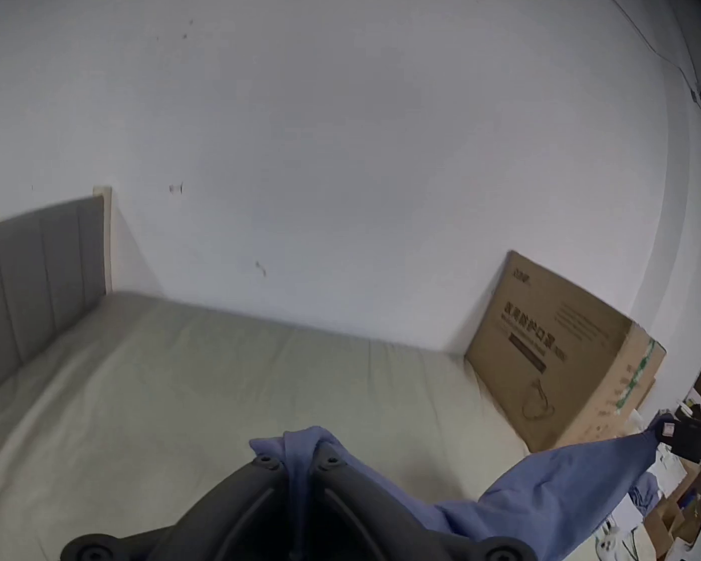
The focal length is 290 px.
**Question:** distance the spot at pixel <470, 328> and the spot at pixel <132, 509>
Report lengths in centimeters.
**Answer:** 128

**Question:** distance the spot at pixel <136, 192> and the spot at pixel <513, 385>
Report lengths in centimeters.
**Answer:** 148

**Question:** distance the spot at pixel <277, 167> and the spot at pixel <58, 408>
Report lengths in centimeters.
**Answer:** 88

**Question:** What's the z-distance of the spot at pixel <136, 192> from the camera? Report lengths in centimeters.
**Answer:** 77

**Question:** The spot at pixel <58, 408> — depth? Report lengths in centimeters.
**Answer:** 32

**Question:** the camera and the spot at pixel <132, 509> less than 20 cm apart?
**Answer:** No.

